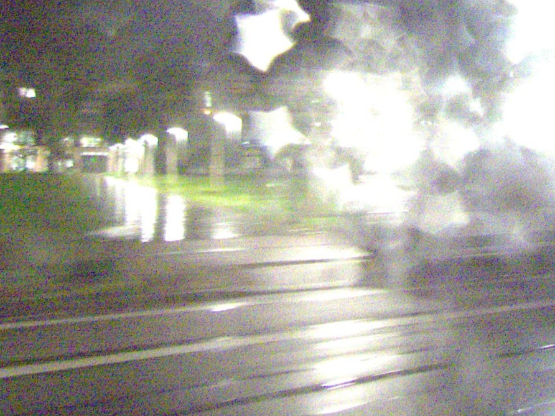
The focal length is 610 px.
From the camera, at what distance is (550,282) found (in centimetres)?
1034

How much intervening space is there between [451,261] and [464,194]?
128 centimetres

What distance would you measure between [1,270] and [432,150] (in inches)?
285

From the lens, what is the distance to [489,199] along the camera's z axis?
983 cm

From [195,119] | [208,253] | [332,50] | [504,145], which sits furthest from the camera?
[195,119]

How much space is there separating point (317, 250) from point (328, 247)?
0.34 metres

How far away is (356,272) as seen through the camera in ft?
30.5

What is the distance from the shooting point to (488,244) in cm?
1001

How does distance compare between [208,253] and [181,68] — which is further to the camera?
[181,68]

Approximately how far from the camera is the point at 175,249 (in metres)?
11.1

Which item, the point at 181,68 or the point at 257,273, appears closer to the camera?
the point at 257,273

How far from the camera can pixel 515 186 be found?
32.7ft

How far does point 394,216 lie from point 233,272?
254 cm

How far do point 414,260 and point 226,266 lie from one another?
2.90 metres

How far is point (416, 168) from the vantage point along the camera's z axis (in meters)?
11.6

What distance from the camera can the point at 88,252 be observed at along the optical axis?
9.08 meters

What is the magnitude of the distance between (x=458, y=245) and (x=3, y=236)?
8.26 meters

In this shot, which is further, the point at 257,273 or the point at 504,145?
the point at 504,145

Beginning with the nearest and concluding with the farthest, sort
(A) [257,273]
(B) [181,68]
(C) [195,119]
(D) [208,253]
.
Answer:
(A) [257,273]
(D) [208,253]
(B) [181,68]
(C) [195,119]

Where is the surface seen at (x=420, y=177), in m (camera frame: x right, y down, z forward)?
(2.25, -0.46, 9.48)

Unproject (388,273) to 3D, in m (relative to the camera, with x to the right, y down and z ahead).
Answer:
(1.71, 0.97, 9.37)

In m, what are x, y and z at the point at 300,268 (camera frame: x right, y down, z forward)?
(0.37, 0.90, 9.62)

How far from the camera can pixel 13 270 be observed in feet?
29.4
